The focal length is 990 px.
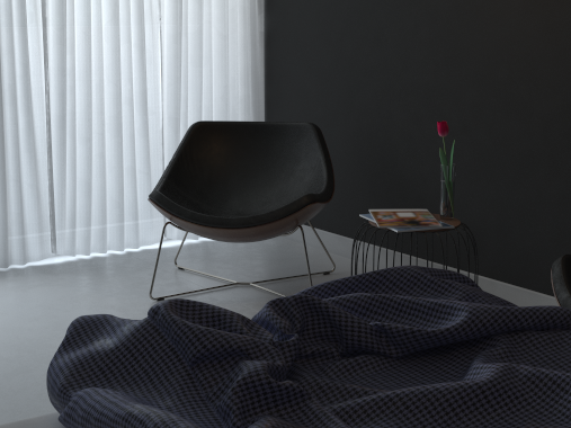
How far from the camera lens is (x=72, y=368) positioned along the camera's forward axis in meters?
1.73

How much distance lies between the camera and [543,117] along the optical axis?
379 centimetres

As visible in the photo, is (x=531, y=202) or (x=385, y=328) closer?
(x=385, y=328)

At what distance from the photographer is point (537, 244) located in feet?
12.8

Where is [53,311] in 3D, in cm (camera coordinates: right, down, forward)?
(-94, 39, 400)

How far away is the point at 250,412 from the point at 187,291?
9.00ft

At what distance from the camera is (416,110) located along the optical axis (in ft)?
14.3

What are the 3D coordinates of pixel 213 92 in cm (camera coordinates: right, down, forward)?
(-38, -64, 519)

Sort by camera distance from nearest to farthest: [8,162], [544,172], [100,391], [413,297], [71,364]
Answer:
[100,391], [71,364], [413,297], [544,172], [8,162]

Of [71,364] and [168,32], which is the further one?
[168,32]

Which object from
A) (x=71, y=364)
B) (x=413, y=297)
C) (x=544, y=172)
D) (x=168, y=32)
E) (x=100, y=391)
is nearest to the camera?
(x=100, y=391)

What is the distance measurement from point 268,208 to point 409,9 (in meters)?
1.07

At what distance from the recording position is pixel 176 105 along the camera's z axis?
5009mm

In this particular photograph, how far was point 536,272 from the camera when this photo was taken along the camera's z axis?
12.8ft

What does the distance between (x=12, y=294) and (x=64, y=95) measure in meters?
1.00

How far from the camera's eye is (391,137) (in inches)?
178

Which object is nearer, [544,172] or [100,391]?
[100,391]

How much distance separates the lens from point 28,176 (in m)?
4.65

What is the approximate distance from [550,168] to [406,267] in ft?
6.26

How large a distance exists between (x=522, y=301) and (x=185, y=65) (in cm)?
209

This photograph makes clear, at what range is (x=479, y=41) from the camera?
4014 millimetres

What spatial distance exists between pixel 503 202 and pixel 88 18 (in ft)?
6.92

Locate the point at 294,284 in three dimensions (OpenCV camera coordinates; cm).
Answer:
(4, 31, 441)
